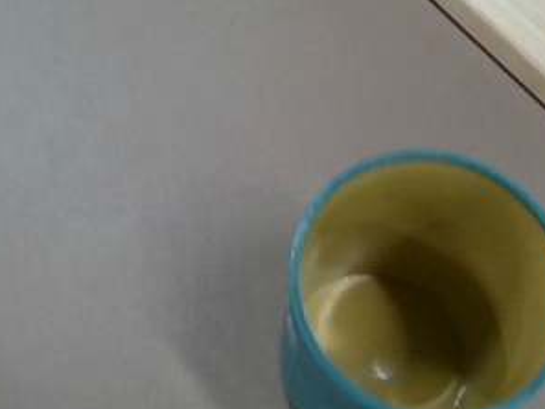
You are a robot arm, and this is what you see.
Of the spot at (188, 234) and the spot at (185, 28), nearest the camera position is the spot at (188, 234).
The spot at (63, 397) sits 27.3cm from the camera.
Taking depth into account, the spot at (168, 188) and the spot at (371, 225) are 10.2cm apart.
